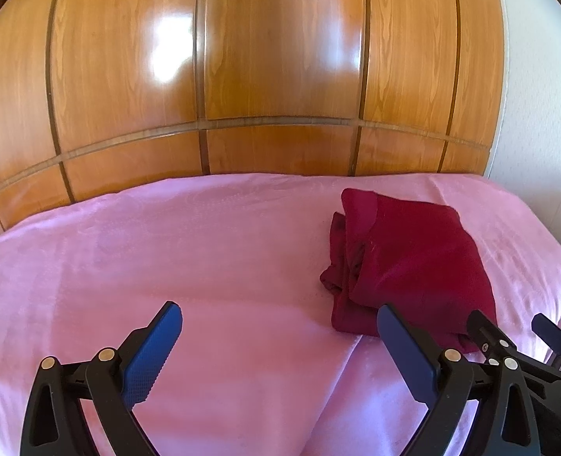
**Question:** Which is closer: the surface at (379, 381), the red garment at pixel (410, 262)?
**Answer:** The surface at (379, 381)

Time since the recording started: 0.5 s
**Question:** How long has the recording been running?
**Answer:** 0.5 s

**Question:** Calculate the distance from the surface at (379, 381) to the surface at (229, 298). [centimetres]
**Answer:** 19.4 cm

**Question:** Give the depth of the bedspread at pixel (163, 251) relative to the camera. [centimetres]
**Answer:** 33.9 cm

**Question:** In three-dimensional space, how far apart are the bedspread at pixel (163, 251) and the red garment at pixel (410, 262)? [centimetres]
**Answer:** 34.1 cm

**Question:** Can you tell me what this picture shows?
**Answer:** A folded dark red cloth lies on a pink-covered surface in front of wooden panels, with black gripper fingers reaching in from the bottom.

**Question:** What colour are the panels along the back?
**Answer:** Orange-brown

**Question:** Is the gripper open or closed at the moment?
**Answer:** The gripper is open.

